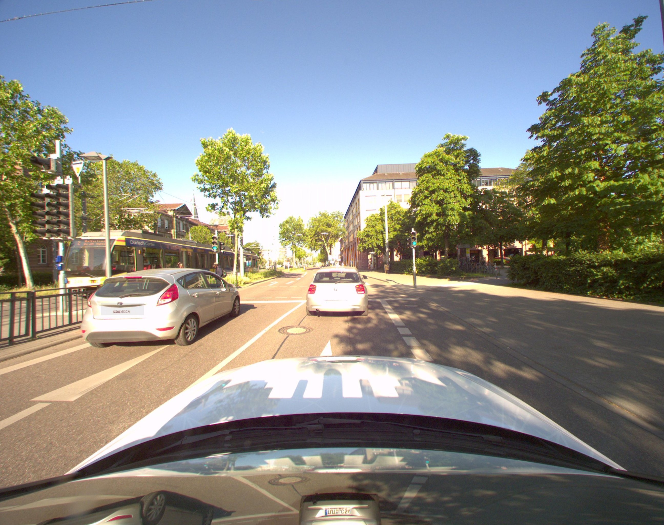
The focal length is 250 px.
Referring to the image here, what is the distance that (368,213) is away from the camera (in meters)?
58.4

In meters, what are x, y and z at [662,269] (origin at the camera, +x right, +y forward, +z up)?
(9.38, 7.16, -0.25)

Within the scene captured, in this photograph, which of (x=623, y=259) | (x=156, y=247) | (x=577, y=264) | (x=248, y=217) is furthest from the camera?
(x=248, y=217)

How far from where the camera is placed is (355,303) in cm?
641

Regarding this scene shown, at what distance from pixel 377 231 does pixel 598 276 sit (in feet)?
88.7

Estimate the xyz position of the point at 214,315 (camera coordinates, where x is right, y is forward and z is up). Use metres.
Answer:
(-2.81, 5.73, -1.24)

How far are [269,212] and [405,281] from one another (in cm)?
1145

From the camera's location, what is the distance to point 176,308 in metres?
4.42

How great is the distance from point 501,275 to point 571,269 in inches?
347

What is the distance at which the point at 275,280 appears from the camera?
81.0 ft

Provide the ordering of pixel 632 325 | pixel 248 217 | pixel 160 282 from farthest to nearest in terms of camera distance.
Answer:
pixel 248 217, pixel 632 325, pixel 160 282

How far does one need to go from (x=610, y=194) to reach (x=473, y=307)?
7.13 meters

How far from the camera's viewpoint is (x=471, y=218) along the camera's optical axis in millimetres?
19946

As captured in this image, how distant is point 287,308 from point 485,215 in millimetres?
19356

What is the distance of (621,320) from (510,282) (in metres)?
8.46

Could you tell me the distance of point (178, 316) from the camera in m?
4.44

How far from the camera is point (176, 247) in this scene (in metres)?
16.4

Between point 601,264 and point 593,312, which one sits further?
point 601,264

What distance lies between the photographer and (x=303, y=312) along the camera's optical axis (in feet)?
24.7

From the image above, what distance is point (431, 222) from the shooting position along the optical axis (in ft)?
69.0

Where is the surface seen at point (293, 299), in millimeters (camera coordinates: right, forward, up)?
(-1841, 10704, -1617)

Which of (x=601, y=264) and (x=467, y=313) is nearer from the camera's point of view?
(x=467, y=313)

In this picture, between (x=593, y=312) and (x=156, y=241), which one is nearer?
(x=593, y=312)
